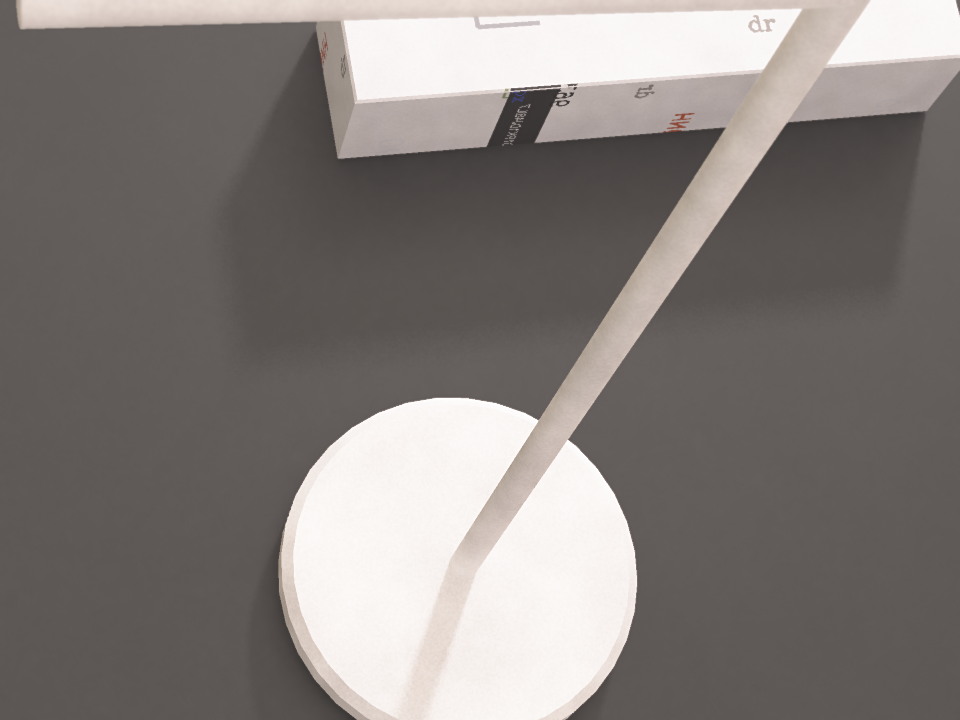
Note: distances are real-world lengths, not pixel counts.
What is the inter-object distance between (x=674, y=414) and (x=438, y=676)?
0.114m

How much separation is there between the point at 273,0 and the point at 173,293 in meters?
0.369

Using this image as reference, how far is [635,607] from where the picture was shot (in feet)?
2.296

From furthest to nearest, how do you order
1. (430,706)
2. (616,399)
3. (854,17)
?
(616,399) → (430,706) → (854,17)

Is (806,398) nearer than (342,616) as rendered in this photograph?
No

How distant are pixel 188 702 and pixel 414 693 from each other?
6.2 cm

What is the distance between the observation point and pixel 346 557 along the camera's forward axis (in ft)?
2.213

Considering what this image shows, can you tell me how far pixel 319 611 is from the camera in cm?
66.8

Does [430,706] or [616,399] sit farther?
[616,399]

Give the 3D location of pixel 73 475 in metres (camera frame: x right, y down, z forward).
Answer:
(-0.114, 0.032, 0.683)

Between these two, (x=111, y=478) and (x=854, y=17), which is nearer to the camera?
(x=854, y=17)

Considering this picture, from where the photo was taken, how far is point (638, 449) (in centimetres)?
71.7

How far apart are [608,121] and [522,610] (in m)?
0.158

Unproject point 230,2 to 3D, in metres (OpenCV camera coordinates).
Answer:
(-0.035, -0.050, 0.343)

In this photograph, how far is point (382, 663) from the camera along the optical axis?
0.666m

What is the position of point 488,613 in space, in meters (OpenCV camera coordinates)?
(0.002, 0.071, 0.676)

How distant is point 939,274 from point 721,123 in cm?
8.3

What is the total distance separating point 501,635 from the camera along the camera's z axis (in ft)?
2.214

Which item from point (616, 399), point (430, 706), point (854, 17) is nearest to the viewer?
point (854, 17)

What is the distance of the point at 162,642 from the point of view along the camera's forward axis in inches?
26.41

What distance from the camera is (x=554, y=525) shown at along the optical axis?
0.689m

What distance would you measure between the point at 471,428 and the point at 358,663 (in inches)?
3.02

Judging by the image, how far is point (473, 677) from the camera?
0.669 metres
